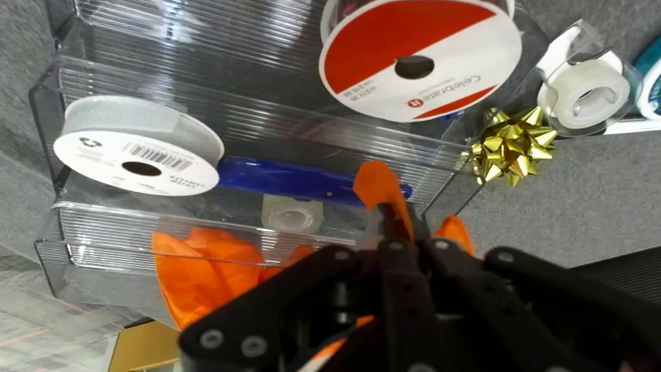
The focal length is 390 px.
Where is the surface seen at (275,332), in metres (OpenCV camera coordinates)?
(-0.013, 0.034, 0.090)

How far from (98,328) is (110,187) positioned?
7.290 feet

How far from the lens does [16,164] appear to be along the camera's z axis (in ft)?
0.969

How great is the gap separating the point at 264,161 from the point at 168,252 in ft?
0.267

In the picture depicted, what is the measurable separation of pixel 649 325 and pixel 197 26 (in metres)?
0.229

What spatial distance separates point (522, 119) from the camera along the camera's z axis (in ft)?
0.917

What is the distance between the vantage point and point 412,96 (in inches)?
8.70

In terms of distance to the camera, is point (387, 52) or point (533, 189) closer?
point (387, 52)

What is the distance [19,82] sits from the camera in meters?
0.242

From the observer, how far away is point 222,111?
0.825 feet

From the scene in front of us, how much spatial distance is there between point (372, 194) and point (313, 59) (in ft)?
0.332

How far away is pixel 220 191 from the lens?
268 mm

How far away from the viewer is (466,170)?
1.034 feet

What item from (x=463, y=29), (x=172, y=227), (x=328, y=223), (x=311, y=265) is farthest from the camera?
(x=328, y=223)

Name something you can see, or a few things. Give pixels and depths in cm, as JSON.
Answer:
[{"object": "orange glove", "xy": [378, 184], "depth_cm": 17.8}]

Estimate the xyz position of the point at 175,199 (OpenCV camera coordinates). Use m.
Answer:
(-0.101, 0.009, 0.253)

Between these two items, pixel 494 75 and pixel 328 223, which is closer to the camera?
pixel 494 75

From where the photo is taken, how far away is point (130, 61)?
227 mm
